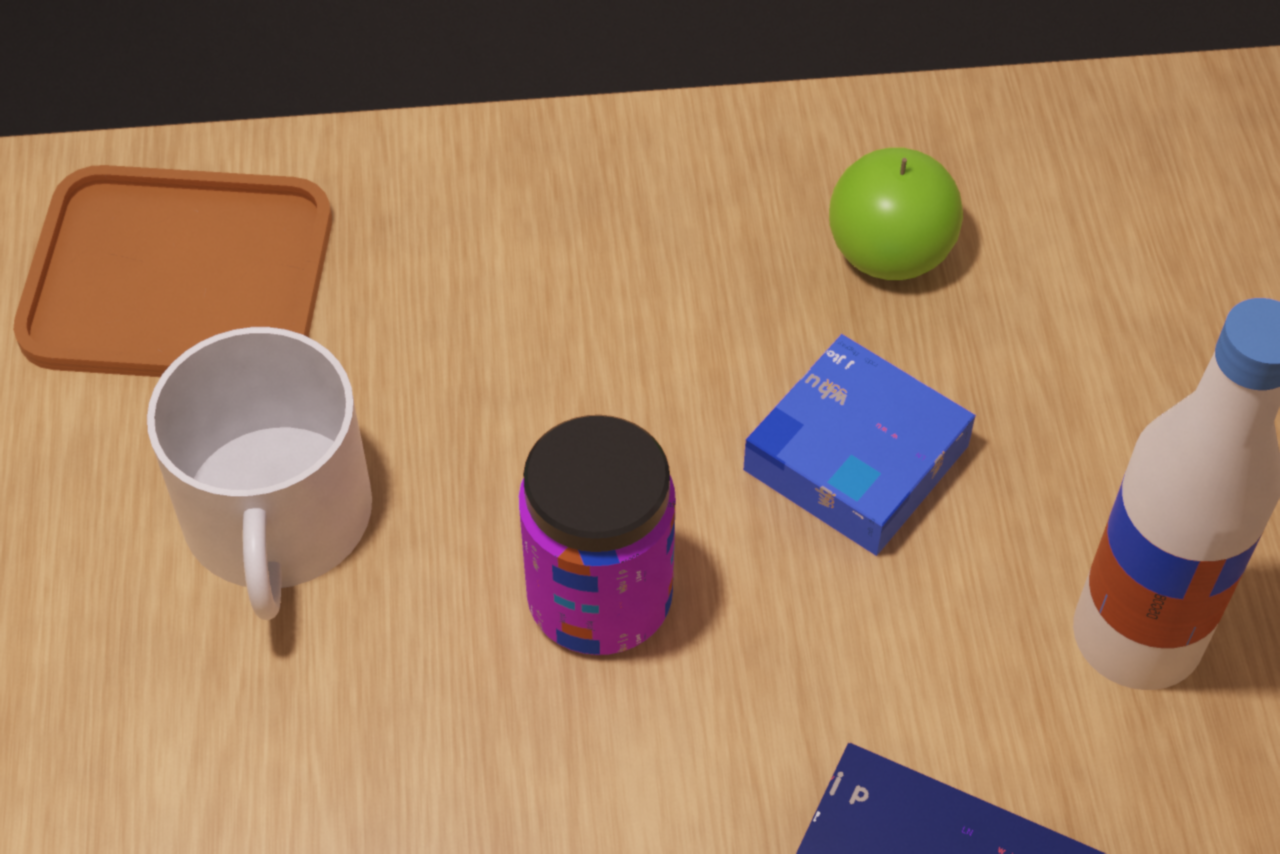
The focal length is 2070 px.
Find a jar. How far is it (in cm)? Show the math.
Location: (598, 534)
Edges: (521, 535), (674, 535)
Size in pixels = 674 - 521 = 153 px
True size: about 6.5 cm
Distance = focal length * true size / size in pixels = 2070 * 6.5 / 153 = 87.9 cm
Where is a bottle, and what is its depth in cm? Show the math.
Location: (1188, 513)
Edges: (1130, 460), (1265, 525)
Size in pixels = sqrt((1265 - 1130)^2 + (525 - 460)^2) = 150 px
True size: about 5.8 cm
Distance = focal length * true size / size in pixels = 2070 * 5.8 / 150 = 80.0 cm
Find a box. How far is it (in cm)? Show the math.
Location: (858, 443)
Edges: (786, 395), (931, 489)
Size in pixels = sqrt((931 - 786)^2 + (489 - 395)^2) = 173 px
True size: about 8.2 cm
Distance = focal length * true size / size in pixels = 2070 * 8.2 / 173 = 98.1 cm
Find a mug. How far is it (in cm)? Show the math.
Location: (257, 439)
Edges: (222, 333), (308, 580)
Size in pixels = sqrt((308 - 222)^2 + (580 - 333)^2) = 262 px
True size: about 12.0 cm
Distance = focal length * true size / size in pixels = 2070 * 12.0 / 262 = 94.8 cm
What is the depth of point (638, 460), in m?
0.875
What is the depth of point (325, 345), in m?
1.039
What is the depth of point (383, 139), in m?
1.116
